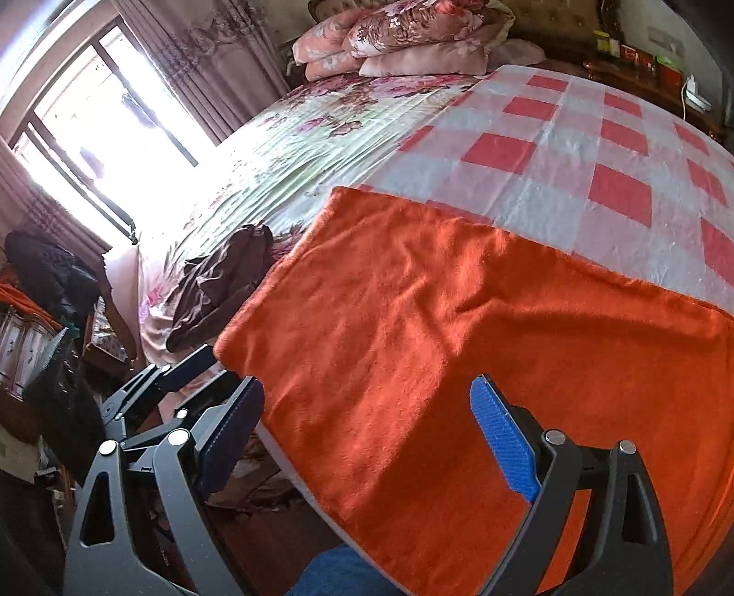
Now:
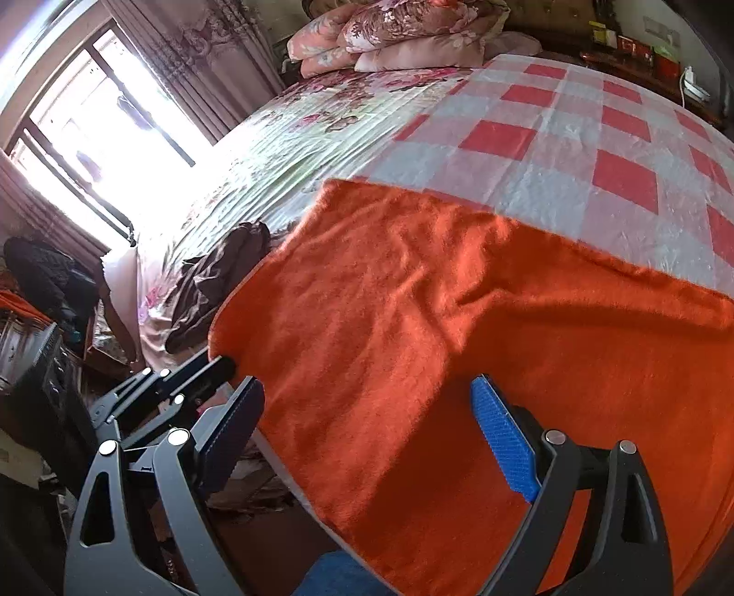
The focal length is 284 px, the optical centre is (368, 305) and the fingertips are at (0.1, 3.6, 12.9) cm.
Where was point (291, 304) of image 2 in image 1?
[298, 307]
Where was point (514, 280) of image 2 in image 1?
[509, 290]
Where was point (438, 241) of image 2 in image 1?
[440, 252]
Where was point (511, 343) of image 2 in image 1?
[508, 348]
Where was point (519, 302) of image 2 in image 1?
[513, 311]
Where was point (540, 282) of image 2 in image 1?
[534, 292]
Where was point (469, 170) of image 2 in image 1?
[471, 183]
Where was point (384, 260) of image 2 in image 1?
[389, 268]
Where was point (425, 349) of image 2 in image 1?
[425, 353]
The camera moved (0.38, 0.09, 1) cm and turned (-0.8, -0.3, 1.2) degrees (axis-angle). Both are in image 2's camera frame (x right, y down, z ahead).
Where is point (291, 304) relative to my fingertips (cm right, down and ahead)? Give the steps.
Same point in image 1: (298, 307)
Lens distortion: small
Corrected for the turn = (298, 307) rotated by (0.8, 0.3, -1.2) degrees = (300, 304)
Shift in x = 300 - 291 = 9 px, too small to triangulate
Depth: about 17.5 cm
Right of the camera: about -4.9 cm
Down from the camera: about -0.1 cm
Offset = (right, down, depth) - fingertips = (-4.9, -0.1, 17.5) - (0.1, 3.6, 12.9) = (-5.0, -3.7, 4.6) cm
Would closing now pinch that exact spot? no
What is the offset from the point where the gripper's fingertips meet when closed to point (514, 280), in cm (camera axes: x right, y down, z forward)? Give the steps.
Same point in image 1: (509, 290)
Lens distortion: too large to triangulate
Depth: about 12.0 cm
Right of the camera: about 6.8 cm
Down from the camera: about -1.2 cm
Offset = (right, down, depth) - fingertips = (6.8, -1.2, 12.0) - (0.1, 3.6, 12.9) = (6.7, -4.8, -0.9) cm
Would closing now pinch that exact spot? no
